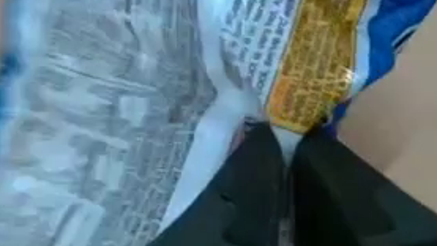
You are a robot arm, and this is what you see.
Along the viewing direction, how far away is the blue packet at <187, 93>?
12.4 cm
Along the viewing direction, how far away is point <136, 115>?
13.1 cm
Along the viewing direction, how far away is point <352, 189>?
7.4 cm
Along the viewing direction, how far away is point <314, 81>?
10.4 cm
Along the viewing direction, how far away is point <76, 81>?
13.6 cm
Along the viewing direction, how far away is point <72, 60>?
13.6 cm
